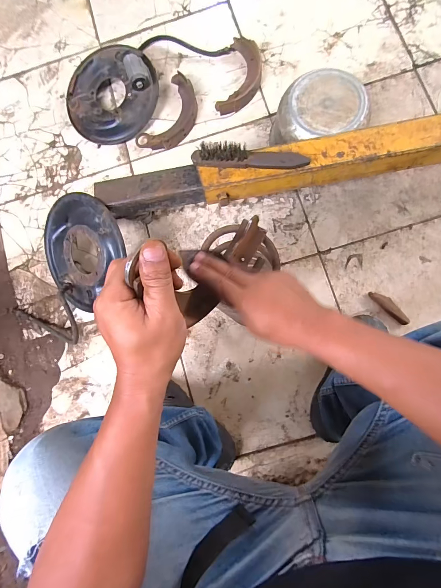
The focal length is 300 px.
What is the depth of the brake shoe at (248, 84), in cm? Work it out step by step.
Opposite edges: (248, 39), (225, 116)
Actual span across the view: about 21.8 cm
Apparent span = sqrt((248 - 225)^2 + (116 - 39)^2) = 80 px
Depth = focal length * actual span / apparent span = 300 * 21.8 / 80 = 81.8 cm
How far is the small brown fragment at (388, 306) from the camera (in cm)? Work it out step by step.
Opposite edges: (371, 291), (407, 324)
Actual span across the view: about 11.6 cm
Apparent span = sqrt((407 - 371)^2 + (324 - 291)^2) = 49 px
Depth = focal length * actual span / apparent span = 300 * 11.6 / 49 = 71.0 cm
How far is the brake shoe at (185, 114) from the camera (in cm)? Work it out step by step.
Opposite edges: (183, 74), (140, 148)
Actual span across the view: about 23.3 cm
Apparent span = sqrt((183 - 140)^2 + (148 - 74)^2) = 86 px
Depth = focal length * actual span / apparent span = 300 * 23.3 / 86 = 81.3 cm
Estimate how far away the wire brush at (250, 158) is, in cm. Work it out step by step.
Opposite edges: (191, 155), (308, 157)
Actual span across the view: about 23.2 cm
Apparent span = sqrt((308 - 191)^2 + (157 - 155)^2) = 117 px
Depth = focal length * actual span / apparent span = 300 * 23.2 / 117 = 59.5 cm
